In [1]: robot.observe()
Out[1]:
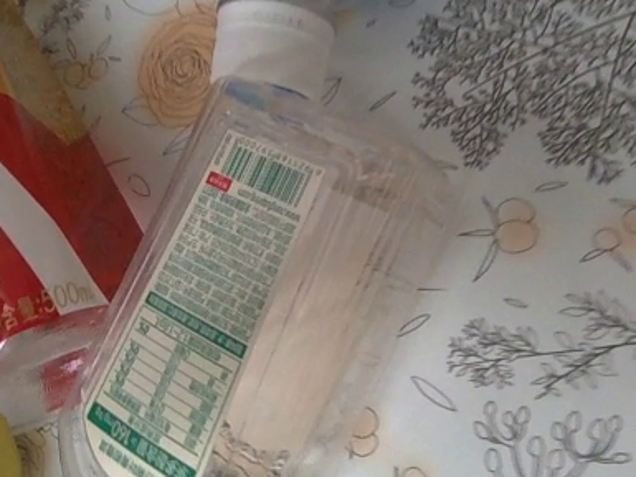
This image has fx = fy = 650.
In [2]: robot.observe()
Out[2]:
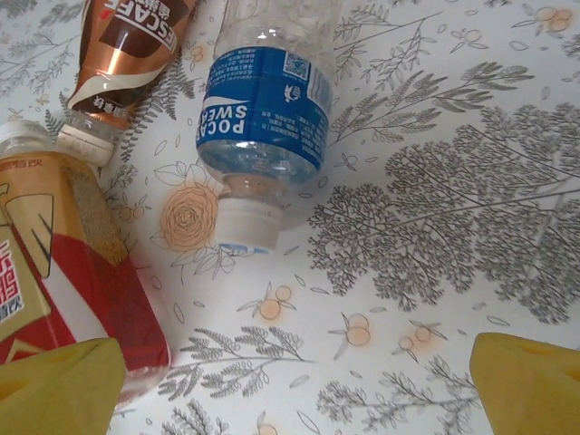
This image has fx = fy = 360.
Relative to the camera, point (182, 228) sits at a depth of 21.8 cm.
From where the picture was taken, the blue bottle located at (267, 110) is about 15.0 cm away.
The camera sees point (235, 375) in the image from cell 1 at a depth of 13.1 cm.
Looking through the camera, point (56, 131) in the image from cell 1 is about 18.7 cm away.
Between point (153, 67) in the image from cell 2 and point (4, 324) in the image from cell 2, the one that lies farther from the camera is point (153, 67) in the image from cell 2.
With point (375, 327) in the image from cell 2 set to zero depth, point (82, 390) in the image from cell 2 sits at -9.5 cm.
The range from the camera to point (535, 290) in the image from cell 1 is 16.9 cm.
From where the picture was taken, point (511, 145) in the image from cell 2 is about 17.7 cm away.
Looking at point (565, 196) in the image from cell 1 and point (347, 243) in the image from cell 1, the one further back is point (565, 196) in the image from cell 1.
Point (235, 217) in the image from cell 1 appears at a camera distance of 13.7 cm.
